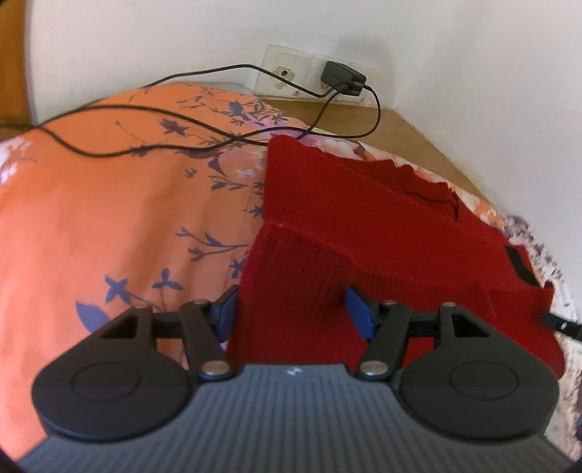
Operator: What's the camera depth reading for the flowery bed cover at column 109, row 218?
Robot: The camera is 17.1 cm from the flowery bed cover at column 109, row 218.
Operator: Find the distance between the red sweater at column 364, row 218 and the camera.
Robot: About 23.4 cm from the camera.
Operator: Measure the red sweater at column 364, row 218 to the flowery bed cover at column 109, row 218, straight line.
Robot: I get 21.1 cm.
